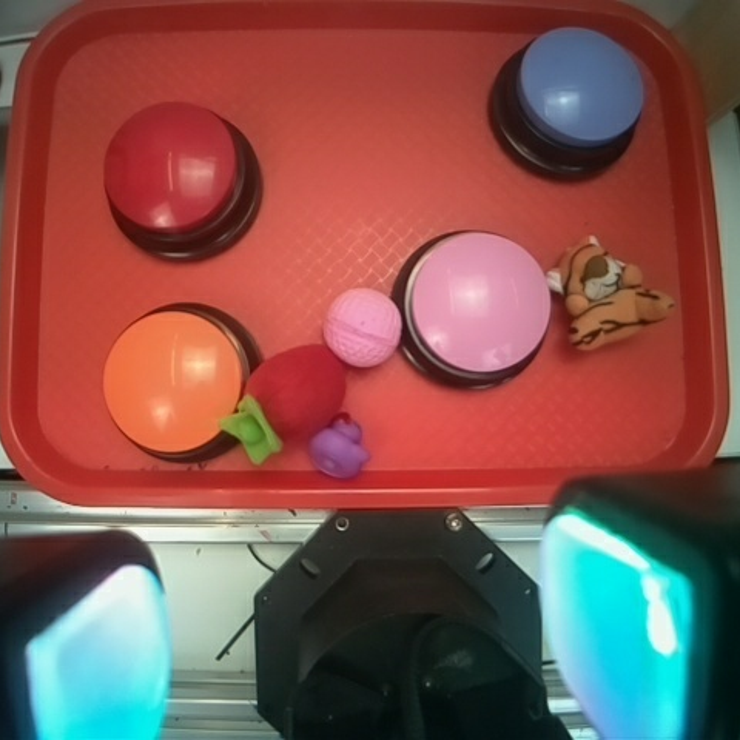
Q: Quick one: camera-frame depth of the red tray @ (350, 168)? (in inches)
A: 11.6 in
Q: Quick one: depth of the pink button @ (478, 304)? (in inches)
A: 10.0 in
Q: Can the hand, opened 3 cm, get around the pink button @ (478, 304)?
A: nope
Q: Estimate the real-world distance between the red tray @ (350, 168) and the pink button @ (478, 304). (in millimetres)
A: 115 mm
